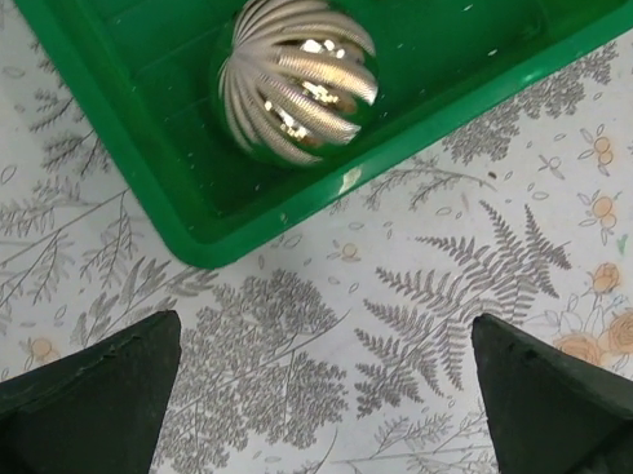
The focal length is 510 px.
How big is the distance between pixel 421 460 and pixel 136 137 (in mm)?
242

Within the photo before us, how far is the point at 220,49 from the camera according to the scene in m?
0.209

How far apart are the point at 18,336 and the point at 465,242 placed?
0.826 ft

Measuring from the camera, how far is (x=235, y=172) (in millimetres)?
272

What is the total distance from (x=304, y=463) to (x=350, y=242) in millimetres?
134

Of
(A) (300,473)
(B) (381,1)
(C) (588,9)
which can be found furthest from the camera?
(A) (300,473)

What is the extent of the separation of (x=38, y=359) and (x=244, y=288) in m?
0.117

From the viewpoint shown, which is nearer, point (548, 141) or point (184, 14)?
point (184, 14)

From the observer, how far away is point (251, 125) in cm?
20.9

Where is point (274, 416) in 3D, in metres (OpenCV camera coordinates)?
(-0.024, 0.104, 0.288)

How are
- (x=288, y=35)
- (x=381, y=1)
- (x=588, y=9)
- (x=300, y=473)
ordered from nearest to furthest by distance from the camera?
(x=288, y=35) < (x=588, y=9) < (x=381, y=1) < (x=300, y=473)

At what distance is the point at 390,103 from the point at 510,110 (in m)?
0.071

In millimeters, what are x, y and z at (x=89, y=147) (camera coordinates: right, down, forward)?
(-117, -46, 265)

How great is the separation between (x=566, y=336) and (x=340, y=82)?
213mm

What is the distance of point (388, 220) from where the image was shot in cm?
28.5

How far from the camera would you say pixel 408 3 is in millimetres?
273

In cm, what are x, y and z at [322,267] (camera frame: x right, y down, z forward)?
(0.3, 1.8, 28.3)

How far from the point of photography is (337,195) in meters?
0.219

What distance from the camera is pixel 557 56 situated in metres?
0.222

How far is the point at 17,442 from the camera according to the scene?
72 millimetres

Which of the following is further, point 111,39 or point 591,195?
point 591,195

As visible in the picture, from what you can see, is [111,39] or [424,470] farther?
[424,470]

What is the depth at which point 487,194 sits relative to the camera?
29.0 centimetres
